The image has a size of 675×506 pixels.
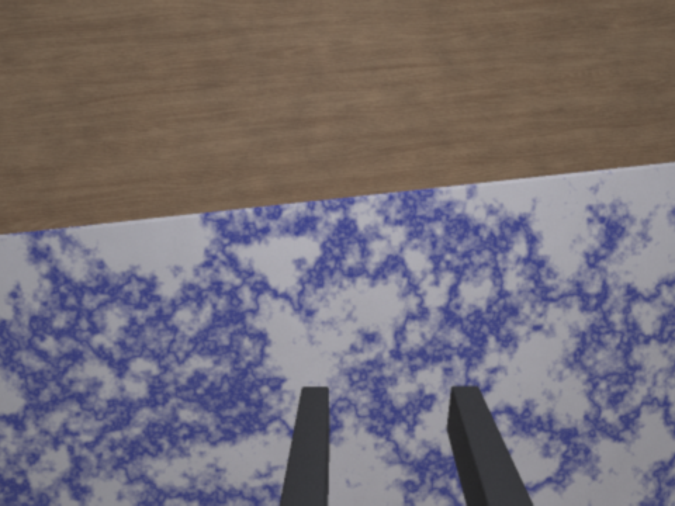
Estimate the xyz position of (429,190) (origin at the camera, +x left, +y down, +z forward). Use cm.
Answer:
(-6.2, -4.2, 32.5)

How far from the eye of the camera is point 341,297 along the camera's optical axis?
32.6 centimetres

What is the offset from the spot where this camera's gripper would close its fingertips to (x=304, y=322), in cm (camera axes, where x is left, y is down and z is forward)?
(3.4, 1.2, 21.6)

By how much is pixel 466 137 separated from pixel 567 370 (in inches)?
27.13

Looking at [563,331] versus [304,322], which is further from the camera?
[563,331]

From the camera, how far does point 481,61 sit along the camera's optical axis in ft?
3.095

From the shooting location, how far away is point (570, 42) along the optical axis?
3.144ft

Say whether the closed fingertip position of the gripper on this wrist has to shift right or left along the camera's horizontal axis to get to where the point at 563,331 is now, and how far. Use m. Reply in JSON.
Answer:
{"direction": "right", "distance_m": 0.149}

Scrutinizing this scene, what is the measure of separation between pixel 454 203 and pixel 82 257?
0.811ft

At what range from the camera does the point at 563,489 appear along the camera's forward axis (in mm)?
361

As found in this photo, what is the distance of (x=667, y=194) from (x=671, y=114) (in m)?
0.831

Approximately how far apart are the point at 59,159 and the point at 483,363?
85.6 cm

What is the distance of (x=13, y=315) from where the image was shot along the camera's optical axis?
304 millimetres

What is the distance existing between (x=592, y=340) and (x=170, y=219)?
306mm

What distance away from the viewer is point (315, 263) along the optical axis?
32.2 centimetres

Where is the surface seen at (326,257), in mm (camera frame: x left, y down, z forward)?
(7, 3, 322)

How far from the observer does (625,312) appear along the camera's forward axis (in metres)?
0.350

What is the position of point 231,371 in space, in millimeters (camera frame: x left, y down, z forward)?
(72, 80, 324)

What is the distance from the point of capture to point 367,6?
0.908m

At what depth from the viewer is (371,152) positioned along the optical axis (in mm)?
940

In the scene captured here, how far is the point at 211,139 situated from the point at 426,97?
1.388 ft
